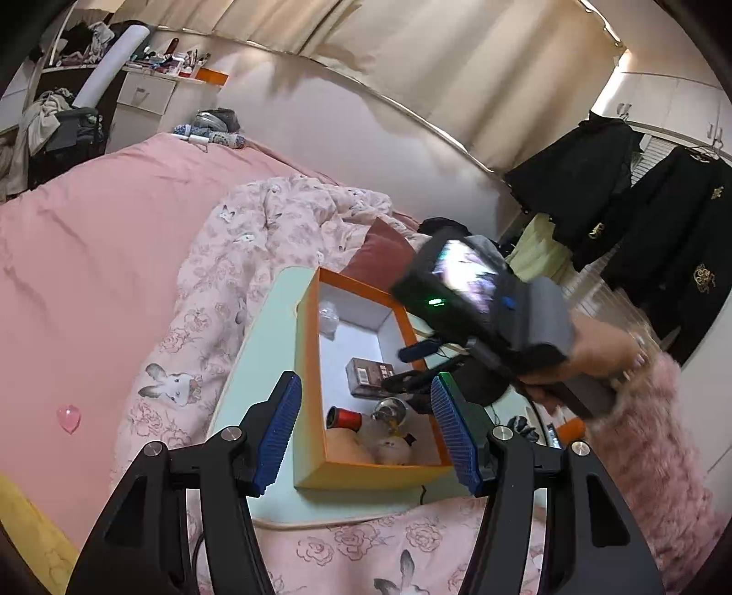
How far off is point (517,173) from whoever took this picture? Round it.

118cm

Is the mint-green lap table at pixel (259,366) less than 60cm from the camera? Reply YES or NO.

YES

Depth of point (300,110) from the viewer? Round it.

114cm

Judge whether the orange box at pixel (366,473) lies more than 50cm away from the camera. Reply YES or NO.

NO

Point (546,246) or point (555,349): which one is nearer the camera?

point (555,349)

